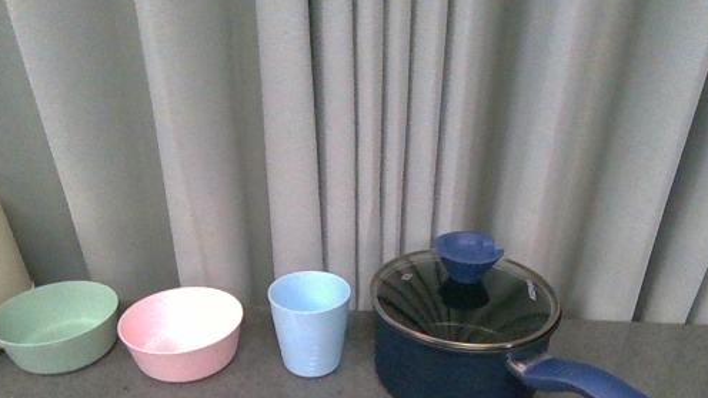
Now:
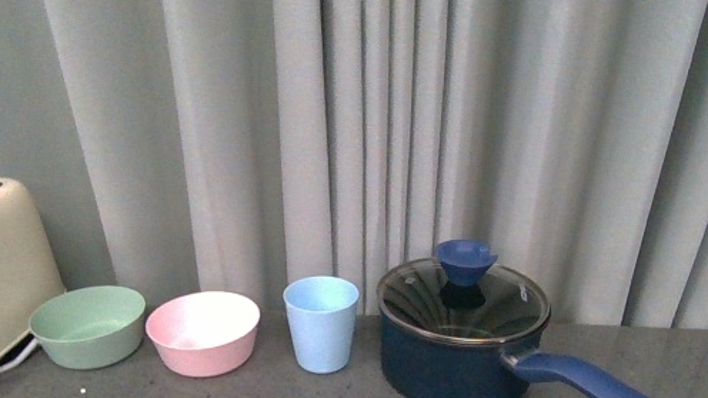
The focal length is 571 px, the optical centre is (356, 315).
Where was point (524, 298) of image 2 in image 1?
[532, 296]
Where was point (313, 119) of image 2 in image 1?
[299, 98]
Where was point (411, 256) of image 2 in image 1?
[408, 247]
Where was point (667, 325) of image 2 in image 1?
[681, 321]
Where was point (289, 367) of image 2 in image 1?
[275, 370]
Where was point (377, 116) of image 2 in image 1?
[371, 94]
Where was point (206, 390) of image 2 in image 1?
[184, 397]
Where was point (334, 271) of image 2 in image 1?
[324, 263]
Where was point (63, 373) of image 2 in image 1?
[28, 378]
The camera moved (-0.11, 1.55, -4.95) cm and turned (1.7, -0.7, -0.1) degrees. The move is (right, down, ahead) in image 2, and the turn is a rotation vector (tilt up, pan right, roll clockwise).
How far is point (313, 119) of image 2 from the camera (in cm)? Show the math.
In image 1: (299, 98)
Lens distortion: small
With the camera's turn undone = (299, 98) rotated by (-1.7, 0.7, 0.1) degrees = (307, 117)
Shift in x = 307 - 313 = -6 px, too small to triangulate
Depth ~ 57.3 cm
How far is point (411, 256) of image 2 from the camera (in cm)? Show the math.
In image 1: (408, 247)
Lens distortion: small
With the camera's turn undone = (408, 247) rotated by (-1.7, 0.7, 0.1) degrees = (415, 264)
Shift in y = 264 - 256 = 8 px, too small to triangulate
Depth ~ 66.1 cm
